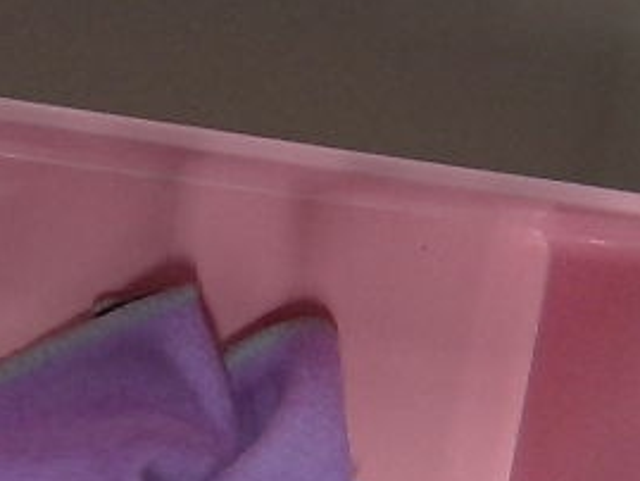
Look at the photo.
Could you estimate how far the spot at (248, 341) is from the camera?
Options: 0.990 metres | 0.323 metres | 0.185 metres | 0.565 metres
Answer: 0.323 metres
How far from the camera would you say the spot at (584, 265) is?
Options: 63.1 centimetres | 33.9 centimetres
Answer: 33.9 centimetres
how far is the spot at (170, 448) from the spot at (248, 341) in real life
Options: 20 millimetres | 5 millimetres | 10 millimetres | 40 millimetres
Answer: 40 millimetres
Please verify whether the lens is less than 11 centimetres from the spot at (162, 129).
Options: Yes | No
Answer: No
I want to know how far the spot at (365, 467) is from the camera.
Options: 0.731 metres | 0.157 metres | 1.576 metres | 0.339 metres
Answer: 0.339 metres
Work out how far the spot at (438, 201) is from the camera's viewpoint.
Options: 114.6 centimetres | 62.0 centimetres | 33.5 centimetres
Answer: 33.5 centimetres
